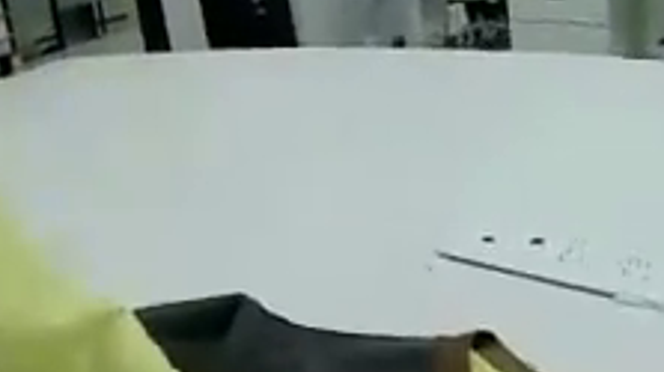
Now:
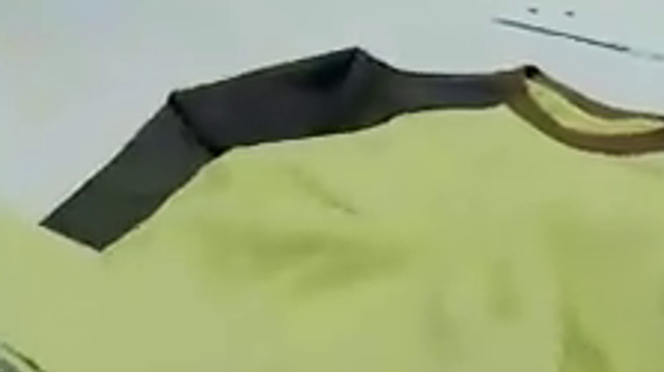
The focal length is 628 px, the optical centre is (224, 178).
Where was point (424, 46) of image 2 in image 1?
[339, 290]
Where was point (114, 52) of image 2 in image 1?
out of view
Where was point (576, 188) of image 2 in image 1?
out of view
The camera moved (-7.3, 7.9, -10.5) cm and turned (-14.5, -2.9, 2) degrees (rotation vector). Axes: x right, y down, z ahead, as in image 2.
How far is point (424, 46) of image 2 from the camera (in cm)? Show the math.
In image 1: (339, 290)
Lens distortion: too large to triangulate
Estimated depth ≈ 49.2 cm
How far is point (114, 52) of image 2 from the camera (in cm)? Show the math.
In image 1: out of view, so can't triangulate
Estimated depth ≈ 64.3 cm
